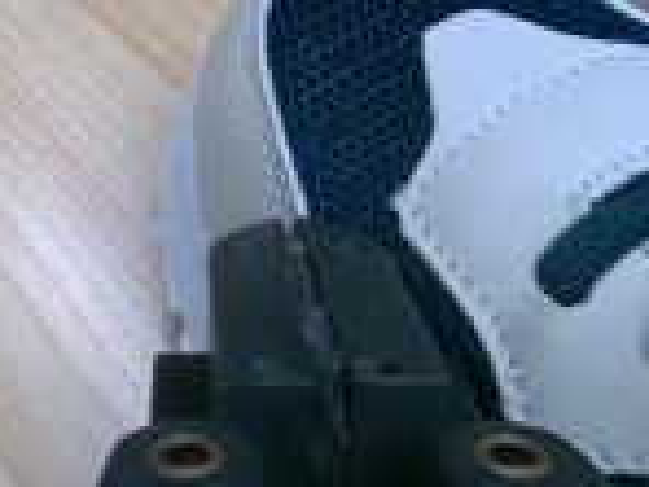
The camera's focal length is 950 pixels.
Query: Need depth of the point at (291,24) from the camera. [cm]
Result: 11.5 cm
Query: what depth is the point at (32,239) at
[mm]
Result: 155 mm
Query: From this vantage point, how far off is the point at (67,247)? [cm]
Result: 15.5 cm
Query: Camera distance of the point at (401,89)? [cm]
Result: 10.9 cm
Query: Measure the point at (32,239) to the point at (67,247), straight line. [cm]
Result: 0.6 cm
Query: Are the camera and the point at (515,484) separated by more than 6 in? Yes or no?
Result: No
